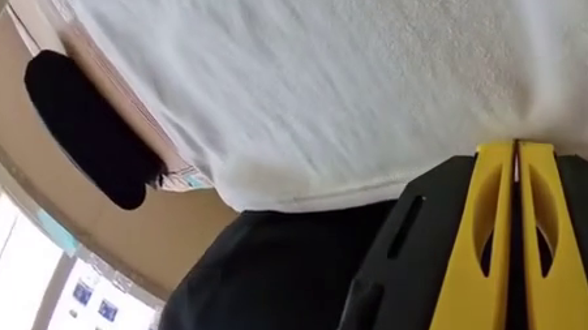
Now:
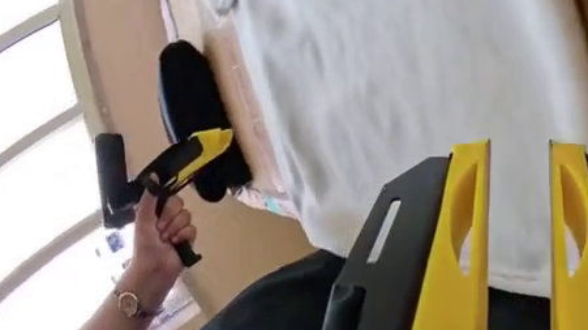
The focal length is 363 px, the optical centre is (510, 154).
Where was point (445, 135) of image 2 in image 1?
out of view
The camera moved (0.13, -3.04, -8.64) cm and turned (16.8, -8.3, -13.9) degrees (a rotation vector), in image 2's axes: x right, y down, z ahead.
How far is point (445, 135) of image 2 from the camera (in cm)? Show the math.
Match in image 1: out of view, so can't triangulate
Estimated depth ≈ 26.1 cm
